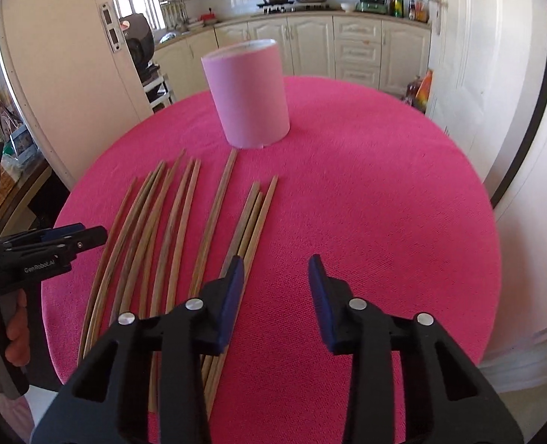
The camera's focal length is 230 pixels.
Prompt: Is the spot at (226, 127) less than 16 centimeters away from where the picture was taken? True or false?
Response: false

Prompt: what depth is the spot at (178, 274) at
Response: 16.6 centimeters

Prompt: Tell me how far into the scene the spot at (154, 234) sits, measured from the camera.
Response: 18.8 centimeters

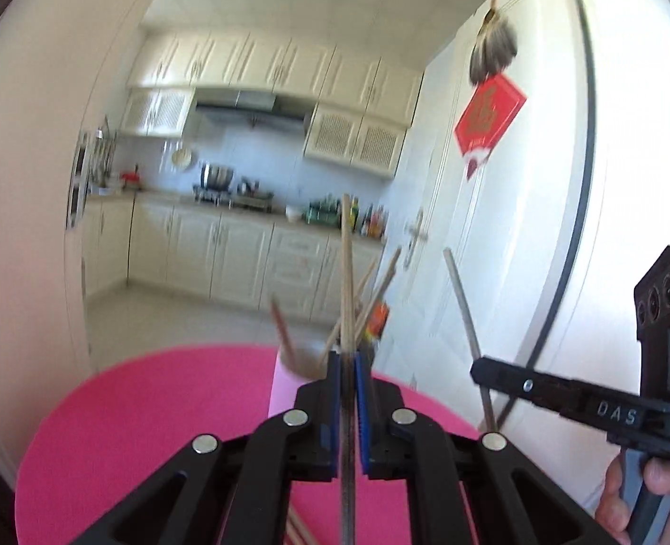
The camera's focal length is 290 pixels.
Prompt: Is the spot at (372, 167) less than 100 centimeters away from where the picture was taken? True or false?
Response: false

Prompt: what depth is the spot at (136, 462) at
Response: 17.8 centimeters

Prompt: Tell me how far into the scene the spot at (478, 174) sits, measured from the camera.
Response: 72.0 centimeters

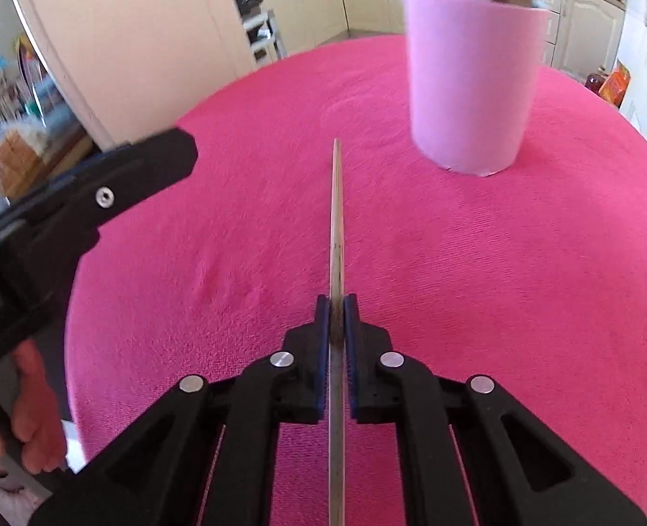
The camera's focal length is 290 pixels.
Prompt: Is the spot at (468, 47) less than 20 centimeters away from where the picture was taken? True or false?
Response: true

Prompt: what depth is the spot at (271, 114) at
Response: 24.0 centimeters

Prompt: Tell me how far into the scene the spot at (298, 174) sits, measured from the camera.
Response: 19.6 centimeters

